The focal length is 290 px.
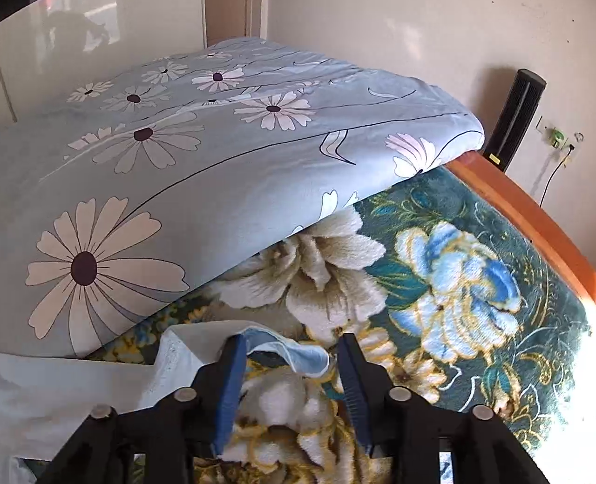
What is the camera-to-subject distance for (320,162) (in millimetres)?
359

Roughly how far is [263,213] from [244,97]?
0.338 m

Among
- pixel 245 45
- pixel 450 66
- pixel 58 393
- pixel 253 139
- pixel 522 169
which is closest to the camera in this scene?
pixel 58 393

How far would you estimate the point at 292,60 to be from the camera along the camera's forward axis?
743 mm

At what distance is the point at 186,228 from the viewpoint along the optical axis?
285mm

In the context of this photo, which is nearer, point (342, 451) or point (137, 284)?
point (342, 451)

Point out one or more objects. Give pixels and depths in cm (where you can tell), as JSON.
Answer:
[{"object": "floral blanket", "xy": [453, 292], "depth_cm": 31.3}, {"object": "t-shirt", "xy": [290, 350]}, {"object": "daisy-print quilt", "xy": [179, 166], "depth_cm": 35.6}]

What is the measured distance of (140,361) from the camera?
0.242 meters

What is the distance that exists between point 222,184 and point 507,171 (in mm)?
1486

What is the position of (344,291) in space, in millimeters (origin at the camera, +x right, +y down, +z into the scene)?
(51, 54, 310)

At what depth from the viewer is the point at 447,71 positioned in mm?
1375

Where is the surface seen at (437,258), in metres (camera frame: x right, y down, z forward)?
(0.184, 0.018, 0.345)

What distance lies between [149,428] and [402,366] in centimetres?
25.7

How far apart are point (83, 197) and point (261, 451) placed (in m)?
0.397

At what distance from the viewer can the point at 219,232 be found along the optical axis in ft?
0.971

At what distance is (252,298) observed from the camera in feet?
0.977

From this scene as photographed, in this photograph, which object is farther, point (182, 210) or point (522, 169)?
point (522, 169)

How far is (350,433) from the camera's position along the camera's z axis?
0.696ft
